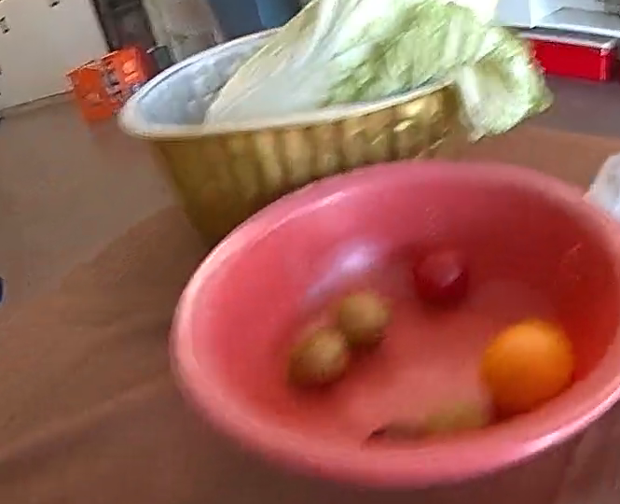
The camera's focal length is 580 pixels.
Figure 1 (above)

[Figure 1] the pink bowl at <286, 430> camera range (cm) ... 17.2
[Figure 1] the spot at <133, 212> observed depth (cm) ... 176.8
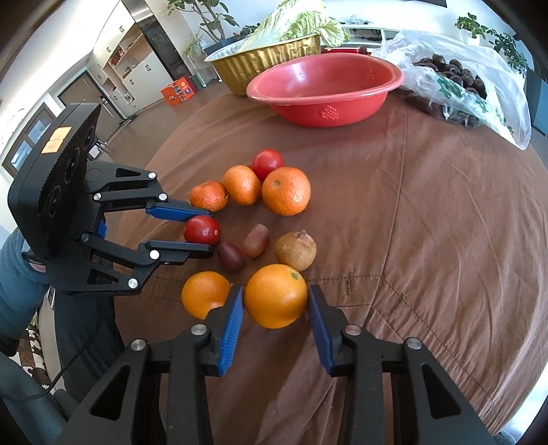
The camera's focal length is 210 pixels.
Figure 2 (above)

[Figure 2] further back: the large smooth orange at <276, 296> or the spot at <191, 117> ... spot at <191, 117>
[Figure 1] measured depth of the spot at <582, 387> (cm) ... 16.1
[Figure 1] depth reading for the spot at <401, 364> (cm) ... 25.9
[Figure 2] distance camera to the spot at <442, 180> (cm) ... 13.8
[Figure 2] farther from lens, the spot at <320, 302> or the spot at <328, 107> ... spot at <328, 107>
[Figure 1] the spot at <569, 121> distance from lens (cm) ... 156.5
